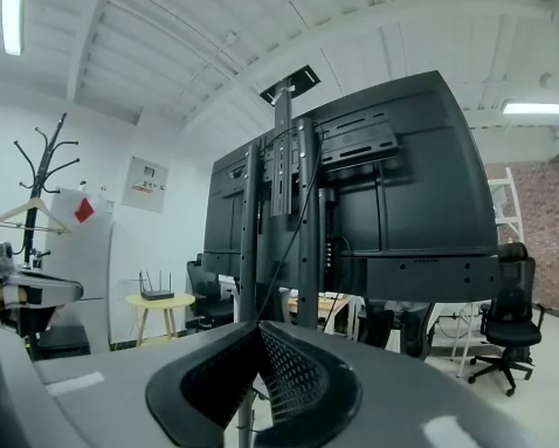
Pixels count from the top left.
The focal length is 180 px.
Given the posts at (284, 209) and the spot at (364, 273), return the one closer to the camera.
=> The spot at (364, 273).
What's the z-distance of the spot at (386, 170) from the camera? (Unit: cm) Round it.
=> Roughly 44cm.
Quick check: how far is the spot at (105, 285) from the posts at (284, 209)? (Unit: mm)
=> Roughly 1603mm.
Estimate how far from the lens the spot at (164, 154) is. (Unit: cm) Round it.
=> Roughly 187cm.
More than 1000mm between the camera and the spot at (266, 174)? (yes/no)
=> No.
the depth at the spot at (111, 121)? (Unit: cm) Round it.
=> Roughly 142cm.
